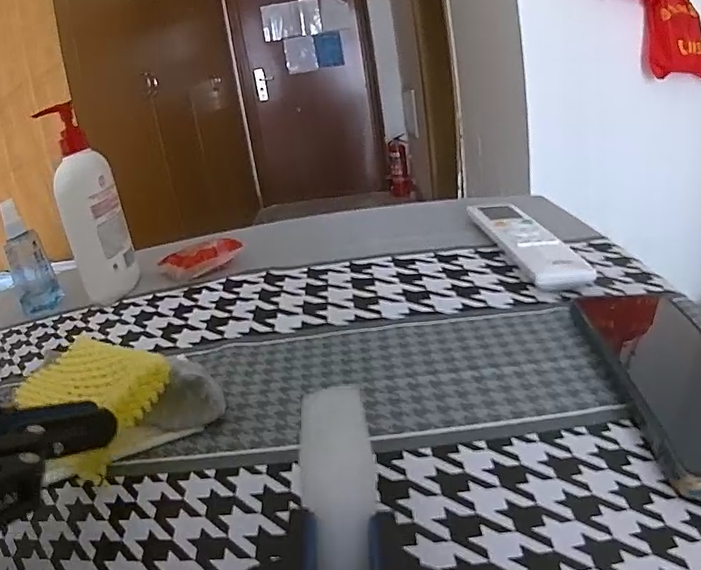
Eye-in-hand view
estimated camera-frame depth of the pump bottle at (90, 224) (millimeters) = 407
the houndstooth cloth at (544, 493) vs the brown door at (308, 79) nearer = houndstooth cloth
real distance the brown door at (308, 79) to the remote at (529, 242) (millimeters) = 3635
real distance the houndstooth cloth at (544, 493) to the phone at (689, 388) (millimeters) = 100
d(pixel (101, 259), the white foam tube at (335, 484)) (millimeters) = 378
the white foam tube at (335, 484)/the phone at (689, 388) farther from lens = phone
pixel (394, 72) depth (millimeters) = 3608
